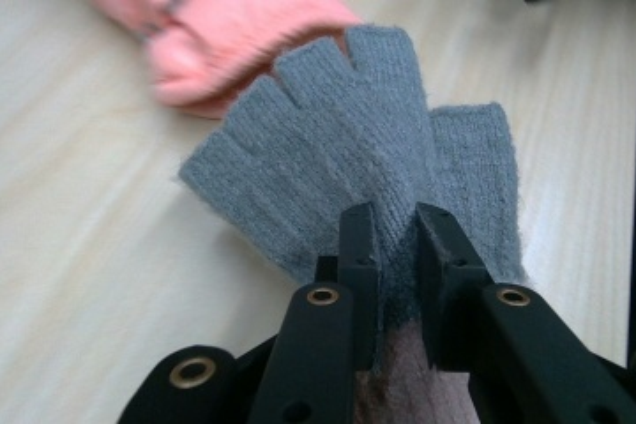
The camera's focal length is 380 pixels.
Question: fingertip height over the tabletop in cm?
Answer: 5.3 cm

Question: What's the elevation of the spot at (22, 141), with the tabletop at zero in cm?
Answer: 0.0 cm

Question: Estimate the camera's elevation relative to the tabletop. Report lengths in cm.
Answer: 15.5 cm

